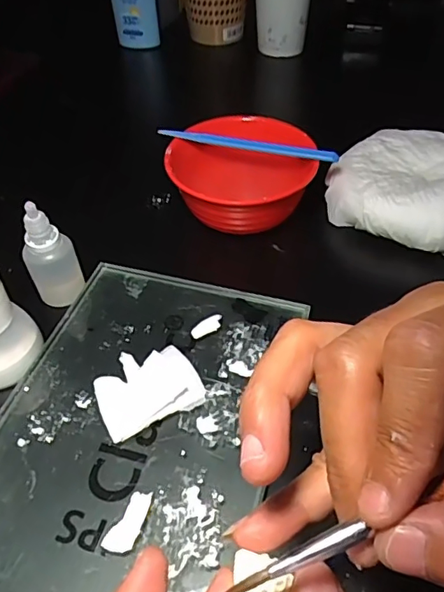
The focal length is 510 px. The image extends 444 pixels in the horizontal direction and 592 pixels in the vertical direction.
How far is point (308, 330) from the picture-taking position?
0.166 m

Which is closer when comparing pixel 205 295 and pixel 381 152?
pixel 205 295

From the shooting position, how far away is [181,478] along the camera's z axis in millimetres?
254

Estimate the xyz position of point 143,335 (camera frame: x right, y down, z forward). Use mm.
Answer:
(-48, 24, 315)

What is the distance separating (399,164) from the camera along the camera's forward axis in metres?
0.382

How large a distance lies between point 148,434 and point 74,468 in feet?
0.129

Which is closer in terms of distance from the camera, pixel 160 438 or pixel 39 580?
pixel 39 580

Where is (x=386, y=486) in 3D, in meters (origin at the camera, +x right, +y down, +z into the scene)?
(0.042, 0.048, 0.129)

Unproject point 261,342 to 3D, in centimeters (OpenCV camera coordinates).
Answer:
(2.4, 2.8, 30.6)

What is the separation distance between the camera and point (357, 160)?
38.5 cm

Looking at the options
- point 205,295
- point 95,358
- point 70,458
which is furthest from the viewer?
point 205,295

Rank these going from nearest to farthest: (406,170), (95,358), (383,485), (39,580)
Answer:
(383,485) < (39,580) < (95,358) < (406,170)

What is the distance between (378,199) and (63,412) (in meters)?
0.248

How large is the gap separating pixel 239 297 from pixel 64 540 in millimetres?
170

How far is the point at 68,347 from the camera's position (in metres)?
0.312

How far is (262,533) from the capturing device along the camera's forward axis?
6.32 inches

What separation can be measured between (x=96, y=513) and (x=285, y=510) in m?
0.124

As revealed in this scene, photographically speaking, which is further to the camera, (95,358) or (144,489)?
(95,358)

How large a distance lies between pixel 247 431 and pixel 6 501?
6.68 inches

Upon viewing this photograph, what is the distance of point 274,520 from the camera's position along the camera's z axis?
16.2 cm

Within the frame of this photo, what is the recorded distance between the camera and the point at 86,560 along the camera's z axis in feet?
0.776

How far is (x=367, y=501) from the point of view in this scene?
0.434 feet

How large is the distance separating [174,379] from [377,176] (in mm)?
213
